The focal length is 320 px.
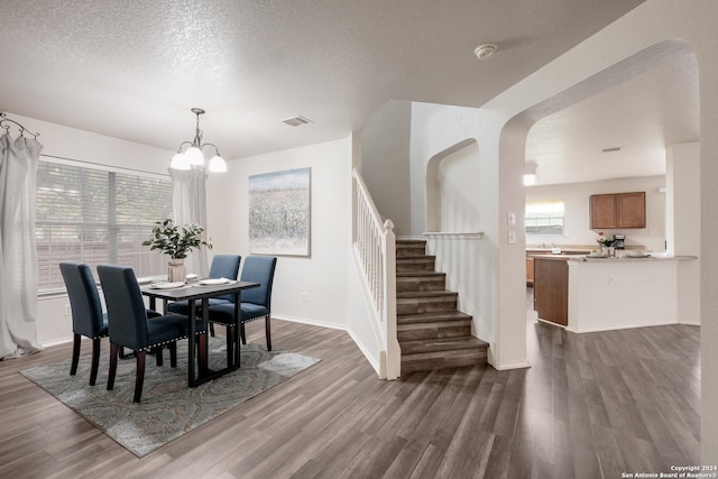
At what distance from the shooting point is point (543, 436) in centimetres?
190

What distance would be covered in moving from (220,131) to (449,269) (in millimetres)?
3202

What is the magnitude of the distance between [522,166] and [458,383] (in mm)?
1988

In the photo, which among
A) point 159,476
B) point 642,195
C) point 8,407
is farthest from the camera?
point 642,195

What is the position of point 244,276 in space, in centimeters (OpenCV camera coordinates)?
(-134, 43, 372)

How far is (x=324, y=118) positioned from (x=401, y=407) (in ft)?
9.23

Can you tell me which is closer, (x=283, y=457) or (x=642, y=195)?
(x=283, y=457)

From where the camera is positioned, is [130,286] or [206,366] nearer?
[130,286]

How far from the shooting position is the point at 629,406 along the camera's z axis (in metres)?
2.22

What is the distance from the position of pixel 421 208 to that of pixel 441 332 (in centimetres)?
218

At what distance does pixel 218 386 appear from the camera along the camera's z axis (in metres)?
2.54

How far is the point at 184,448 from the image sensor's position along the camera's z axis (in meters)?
1.81

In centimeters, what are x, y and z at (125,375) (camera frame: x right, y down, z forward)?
(-201, 117, 274)

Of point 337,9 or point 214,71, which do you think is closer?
point 337,9

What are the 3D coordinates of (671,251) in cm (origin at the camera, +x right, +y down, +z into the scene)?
(443, 17, 452)

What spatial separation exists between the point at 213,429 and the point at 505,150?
3.10 meters

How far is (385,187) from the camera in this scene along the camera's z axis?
5387 millimetres

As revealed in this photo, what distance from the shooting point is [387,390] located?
2.48 metres

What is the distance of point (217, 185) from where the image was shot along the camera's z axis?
17.1 feet

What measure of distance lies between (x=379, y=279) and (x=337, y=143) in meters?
2.14

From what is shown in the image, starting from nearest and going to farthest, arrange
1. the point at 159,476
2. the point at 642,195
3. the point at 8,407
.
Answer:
the point at 159,476 → the point at 8,407 → the point at 642,195

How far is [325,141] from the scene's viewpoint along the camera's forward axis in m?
4.30

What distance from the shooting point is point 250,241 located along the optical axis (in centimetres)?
497
